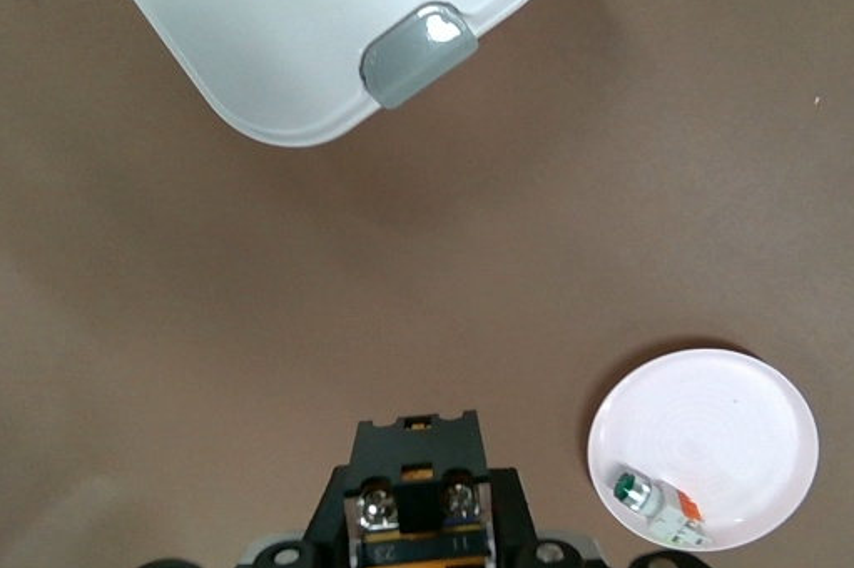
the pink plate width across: 18.2 cm.
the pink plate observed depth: 54.1 cm.
